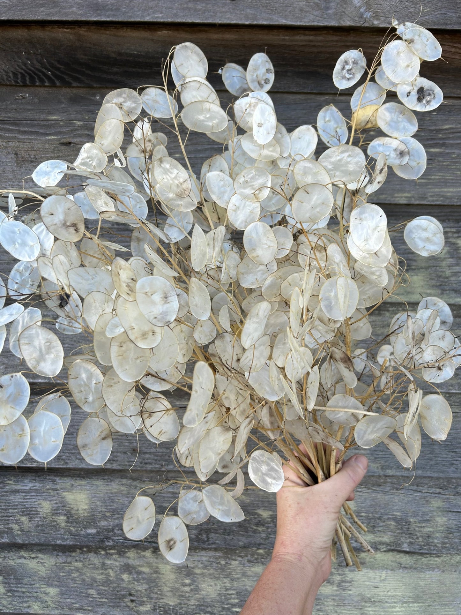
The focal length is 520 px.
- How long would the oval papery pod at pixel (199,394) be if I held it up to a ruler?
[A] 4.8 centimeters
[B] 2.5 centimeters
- A
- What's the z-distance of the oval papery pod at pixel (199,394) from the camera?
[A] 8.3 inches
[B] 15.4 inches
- B
